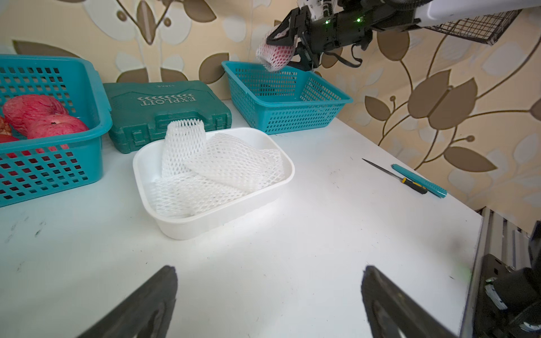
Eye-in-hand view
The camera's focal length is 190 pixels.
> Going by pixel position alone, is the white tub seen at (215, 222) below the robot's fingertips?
No.
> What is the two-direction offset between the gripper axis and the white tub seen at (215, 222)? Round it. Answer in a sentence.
In the gripper's frame, pointing the fingers straight at the white tub seen at (215, 222) calls for a shift of 8 centimeters to the left and 11 centimeters down.
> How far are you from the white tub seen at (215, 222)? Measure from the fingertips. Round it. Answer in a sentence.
The gap from the gripper tips to the white tub seen at (215, 222) is around 21 centimeters.
